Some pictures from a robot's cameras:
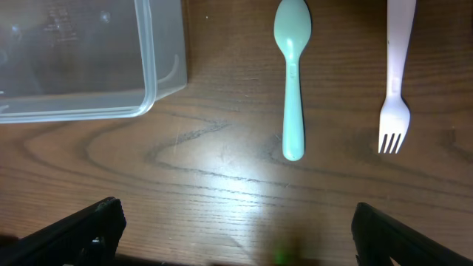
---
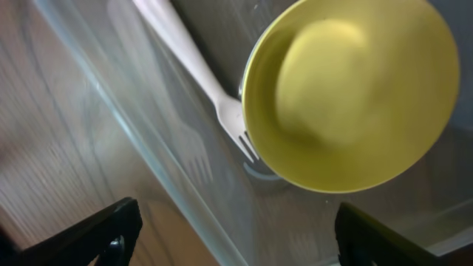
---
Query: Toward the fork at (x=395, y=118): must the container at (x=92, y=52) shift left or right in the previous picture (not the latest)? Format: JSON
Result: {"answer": "right"}
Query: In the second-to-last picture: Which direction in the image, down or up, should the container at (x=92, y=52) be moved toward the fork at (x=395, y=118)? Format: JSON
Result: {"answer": "down"}
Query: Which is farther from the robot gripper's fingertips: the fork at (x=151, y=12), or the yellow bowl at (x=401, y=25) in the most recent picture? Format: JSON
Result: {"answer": "fork"}
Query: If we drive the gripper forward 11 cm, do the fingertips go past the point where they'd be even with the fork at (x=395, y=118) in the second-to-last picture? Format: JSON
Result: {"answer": false}
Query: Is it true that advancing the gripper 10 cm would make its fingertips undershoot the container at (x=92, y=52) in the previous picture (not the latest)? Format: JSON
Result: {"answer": true}
